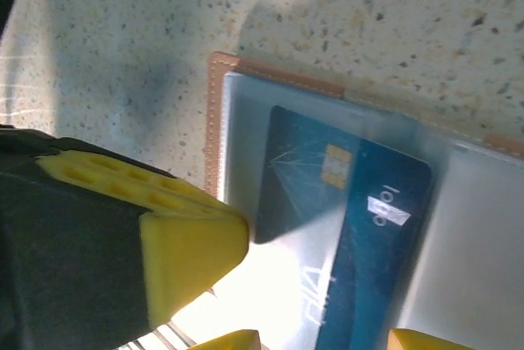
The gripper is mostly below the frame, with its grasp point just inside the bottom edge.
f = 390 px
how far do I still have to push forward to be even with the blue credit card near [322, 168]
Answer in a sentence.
The forward offset of the blue credit card near [322, 168] from the gripper's fingertips along the gripper's pointing direction is 1.5 in.

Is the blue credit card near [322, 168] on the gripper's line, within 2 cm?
No

